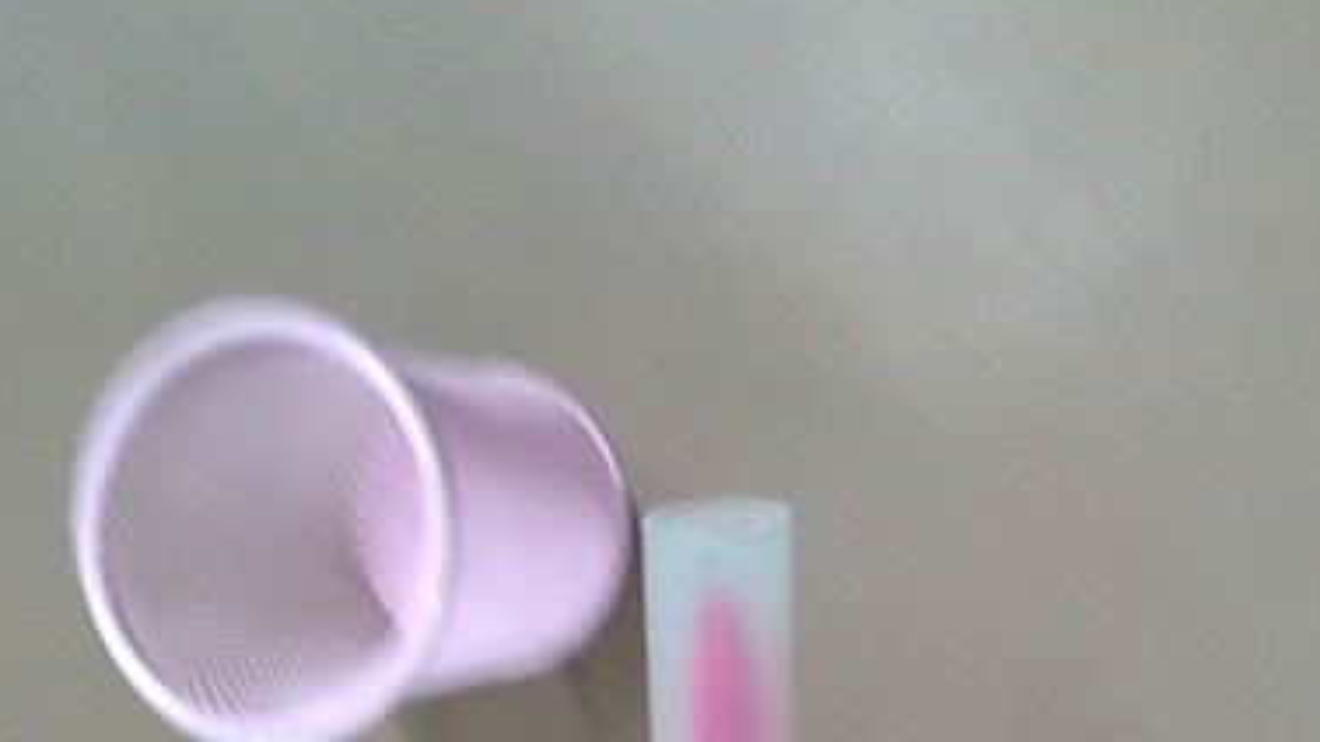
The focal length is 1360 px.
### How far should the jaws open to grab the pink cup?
0.086 meters

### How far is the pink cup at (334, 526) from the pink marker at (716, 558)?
0.257 meters

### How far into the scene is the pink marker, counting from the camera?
0.137 meters

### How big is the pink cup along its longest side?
0.123 meters

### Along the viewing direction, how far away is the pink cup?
0.365 meters

